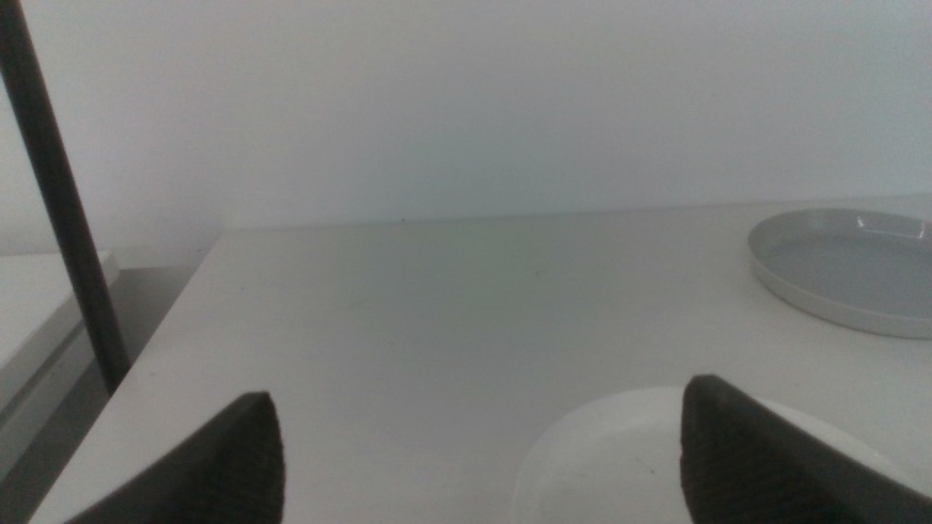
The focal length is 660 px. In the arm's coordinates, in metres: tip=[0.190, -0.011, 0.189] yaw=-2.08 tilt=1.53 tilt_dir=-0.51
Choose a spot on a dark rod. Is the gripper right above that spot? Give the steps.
Dark rod: pixel (24, 80)
Spot straight below the gripper: below the image
Offset right in the image ≈ -0.238 m
Offset up in the image ≈ 0.271 m
Image right, in the arm's axes = (cos(yaw), sin(yaw)) = (cos(-2.08), sin(-2.08)) = (-0.487, -0.873)
Image up, in the arm's axes = (-sin(yaw), cos(yaw)) = (0.873, -0.487)
Move = offset right · image right + offset up · image up = -0.238 · (-0.487, -0.873) + 0.271 · (0.873, -0.487) = (0.352, 0.076) m
New position = tip + move = (0.190, -0.011) + (0.352, 0.076) = (0.542, 0.065) m
Length of the move = √(0.352² + 0.076²) = 0.360 m
Lined up (within 0.02 m)? 0.360 ≥ 0.02, so no
